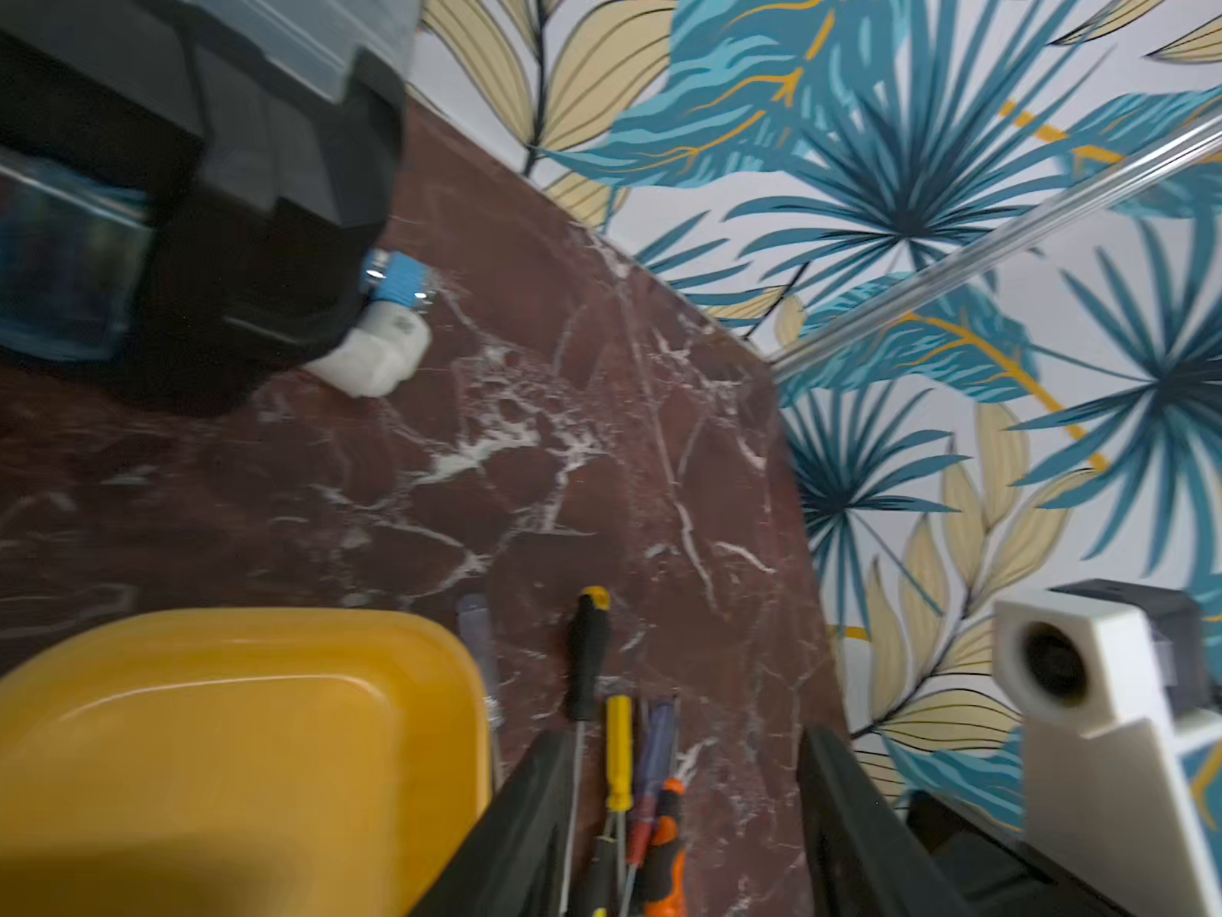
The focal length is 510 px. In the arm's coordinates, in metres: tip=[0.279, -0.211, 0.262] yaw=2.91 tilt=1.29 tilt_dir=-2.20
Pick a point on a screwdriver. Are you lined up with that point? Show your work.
Screwdriver: at (591, 619)
Where the gripper would land, going straight down: (219, 802)
Error right in the picture ~ 0.171 m
Error up in the picture ~ 0.113 m
Picture right, in the arm's axes = (cos(yaw), sin(yaw)) = (cos(2.91), sin(2.91)) = (-0.973, 0.230)
Picture up, in the arm's axes = (-sin(yaw), cos(yaw)) = (-0.230, -0.973)
Move = error right * picture right + error up * picture up = 0.171 * (-0.973, 0.230) + 0.113 * (-0.230, -0.973) = (-0.192, -0.071) m
Target = tip + move = (0.279, -0.211) + (-0.192, -0.071) = (0.087, -0.282) m
Length of the move = sqrt((-0.192)**2 + (-0.071)**2) = 0.205 m
Lined up (within 0.02 m)? 0.205 >= 0.02, so no
